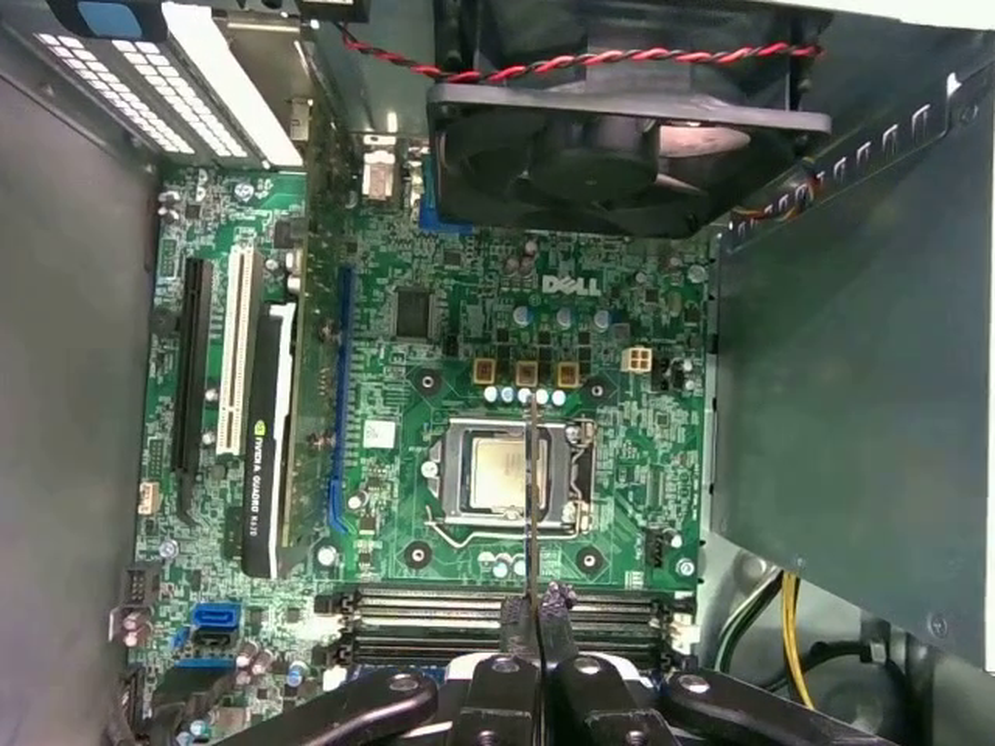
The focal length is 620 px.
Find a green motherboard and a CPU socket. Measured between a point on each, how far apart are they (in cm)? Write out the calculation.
Green motherboard: at (423, 338), depth ~ 26.9 cm
CPU socket: at (474, 473), depth ~ 26.5 cm
Difference in the image plane ~ 6.2 cm
Depth difference = 26.9 - 26.5 = 0.4 cm
Straight-line distance = sqrt(difference in the image plane**2 + depth difference**2) = sqrt(6.2**2 + 0.4**2) = 6.2 cm
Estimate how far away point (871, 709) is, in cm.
28.8
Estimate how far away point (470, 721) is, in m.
0.089
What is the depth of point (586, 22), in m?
0.131
